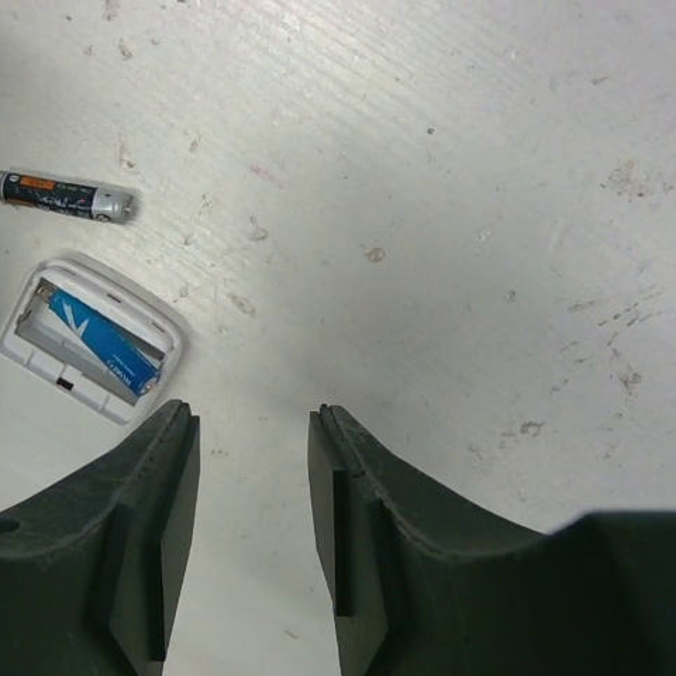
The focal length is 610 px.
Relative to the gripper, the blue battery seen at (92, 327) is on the left.
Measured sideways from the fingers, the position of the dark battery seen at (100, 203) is 0.046 metres left.
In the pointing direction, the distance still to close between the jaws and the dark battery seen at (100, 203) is 0.067 metres.
